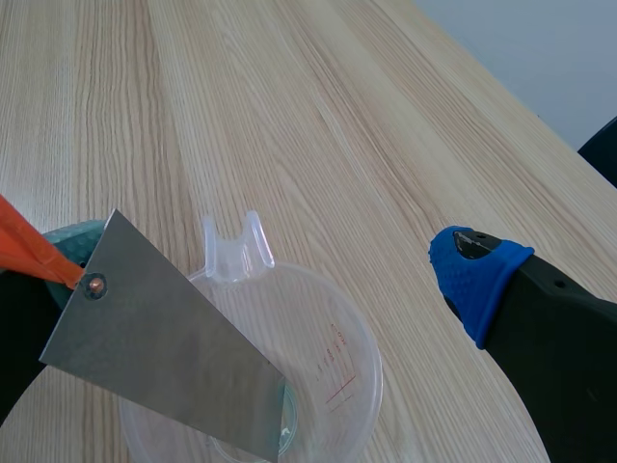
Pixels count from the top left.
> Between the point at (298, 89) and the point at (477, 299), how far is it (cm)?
36.1 cm.
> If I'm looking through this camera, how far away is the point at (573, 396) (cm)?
7.3 cm.
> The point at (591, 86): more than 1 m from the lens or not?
Nope.
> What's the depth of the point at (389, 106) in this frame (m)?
0.410 m.
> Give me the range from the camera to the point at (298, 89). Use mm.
409 mm.
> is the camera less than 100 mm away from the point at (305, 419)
Nope.
